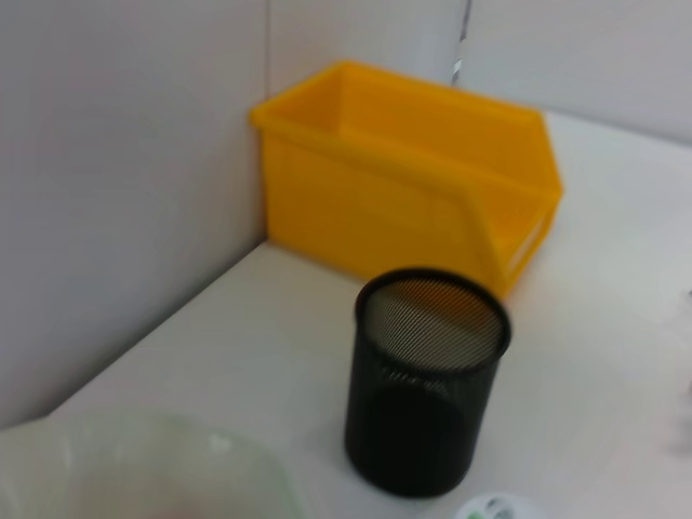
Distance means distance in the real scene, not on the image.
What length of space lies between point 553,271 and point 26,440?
412 millimetres

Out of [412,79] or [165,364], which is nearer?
[165,364]

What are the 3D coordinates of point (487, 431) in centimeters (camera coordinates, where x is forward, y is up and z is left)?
(41.8, -10.7, -9.4)

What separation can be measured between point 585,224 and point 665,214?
3.38 inches

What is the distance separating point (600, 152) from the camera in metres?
0.738

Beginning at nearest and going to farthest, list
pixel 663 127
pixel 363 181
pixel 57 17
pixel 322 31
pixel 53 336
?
pixel 57 17 → pixel 53 336 → pixel 363 181 → pixel 322 31 → pixel 663 127

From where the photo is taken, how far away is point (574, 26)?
76.8cm

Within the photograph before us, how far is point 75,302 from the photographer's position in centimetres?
41.2

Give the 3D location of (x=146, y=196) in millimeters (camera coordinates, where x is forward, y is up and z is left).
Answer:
(434, 43, 126)

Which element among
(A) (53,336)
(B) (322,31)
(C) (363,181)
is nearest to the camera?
(A) (53,336)

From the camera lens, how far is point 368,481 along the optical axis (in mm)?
384

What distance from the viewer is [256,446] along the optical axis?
0.341m

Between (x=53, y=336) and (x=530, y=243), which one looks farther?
(x=530, y=243)

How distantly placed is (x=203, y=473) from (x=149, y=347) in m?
0.145

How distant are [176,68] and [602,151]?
0.510 meters

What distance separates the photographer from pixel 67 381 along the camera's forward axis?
432mm

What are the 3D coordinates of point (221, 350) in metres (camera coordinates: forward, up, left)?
(0.462, -0.062, 0.082)

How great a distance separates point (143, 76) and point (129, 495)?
237mm

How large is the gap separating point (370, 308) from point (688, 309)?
30.5cm

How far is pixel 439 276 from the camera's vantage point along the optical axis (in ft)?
1.240

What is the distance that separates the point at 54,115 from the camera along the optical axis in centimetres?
34.9

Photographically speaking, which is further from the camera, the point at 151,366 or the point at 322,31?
the point at 322,31

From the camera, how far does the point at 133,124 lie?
401 mm
